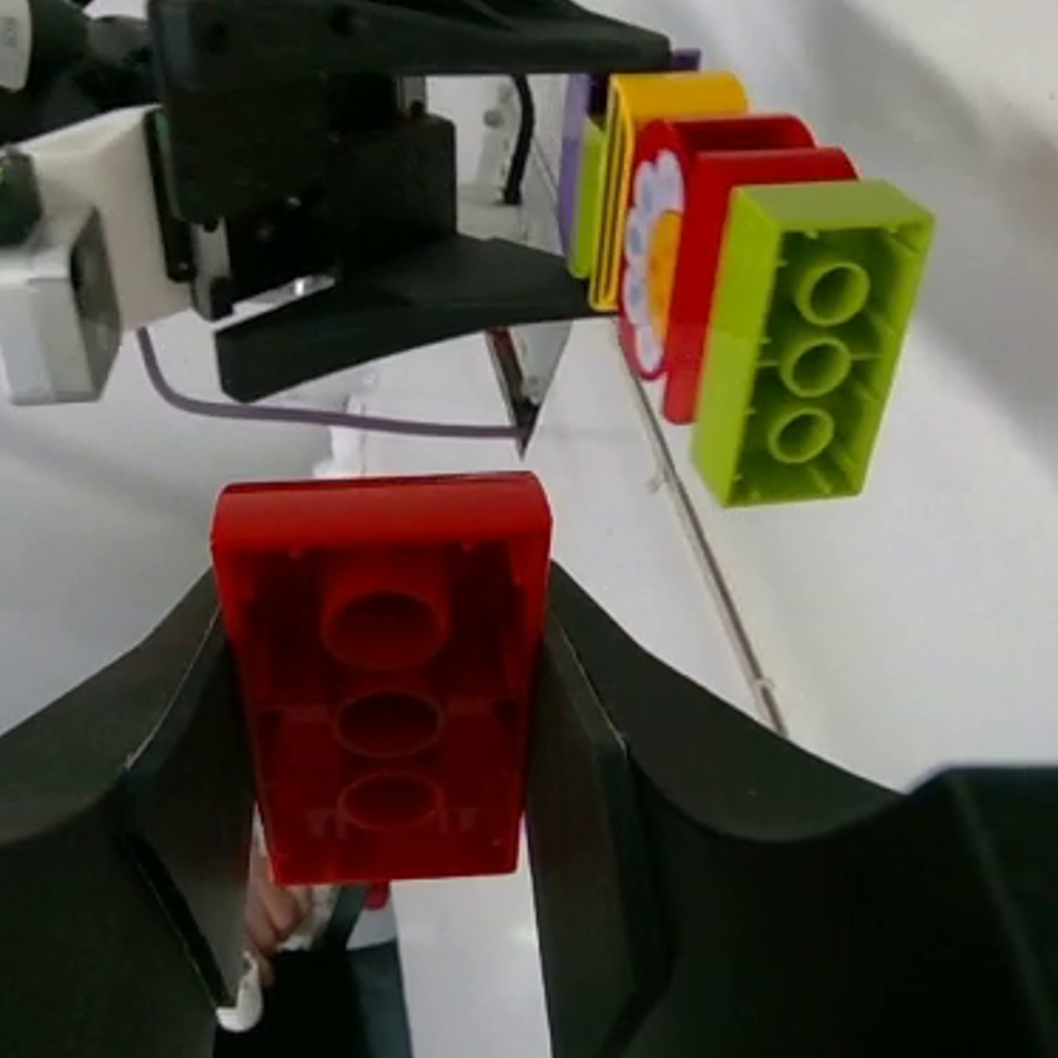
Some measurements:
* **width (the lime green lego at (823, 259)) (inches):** 1.4
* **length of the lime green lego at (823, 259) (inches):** 2.5
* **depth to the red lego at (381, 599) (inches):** 4.5
